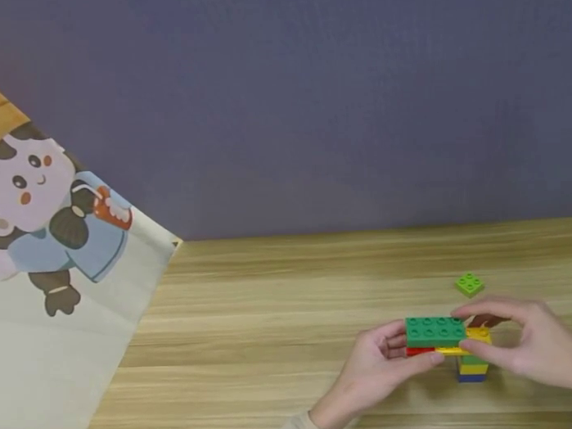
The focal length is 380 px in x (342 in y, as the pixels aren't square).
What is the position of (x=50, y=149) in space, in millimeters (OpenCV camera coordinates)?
(-312, -96, 617)

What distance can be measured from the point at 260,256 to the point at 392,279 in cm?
25.6

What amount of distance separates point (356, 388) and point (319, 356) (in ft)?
0.617

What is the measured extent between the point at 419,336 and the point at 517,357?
0.324 ft

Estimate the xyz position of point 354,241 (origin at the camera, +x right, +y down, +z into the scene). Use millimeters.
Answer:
(124, 55, 692)

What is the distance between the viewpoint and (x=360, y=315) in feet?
1.911

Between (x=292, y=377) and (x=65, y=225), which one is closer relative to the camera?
(x=292, y=377)

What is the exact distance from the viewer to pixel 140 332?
2.255 ft

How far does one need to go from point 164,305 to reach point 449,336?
51.0 centimetres

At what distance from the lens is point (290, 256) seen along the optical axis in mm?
716

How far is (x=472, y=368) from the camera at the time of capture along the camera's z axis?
1.374ft

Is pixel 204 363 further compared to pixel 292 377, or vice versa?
pixel 204 363

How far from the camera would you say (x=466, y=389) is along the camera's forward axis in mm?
453

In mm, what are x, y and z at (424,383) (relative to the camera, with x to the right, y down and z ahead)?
(183, 254, 475)

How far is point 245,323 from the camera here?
64.0cm

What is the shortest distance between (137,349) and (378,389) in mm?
434

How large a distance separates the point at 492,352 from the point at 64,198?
1.970 ft

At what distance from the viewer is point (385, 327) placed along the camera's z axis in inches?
16.56

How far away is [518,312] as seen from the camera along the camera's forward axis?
337 mm

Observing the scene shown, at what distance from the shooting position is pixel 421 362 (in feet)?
1.242
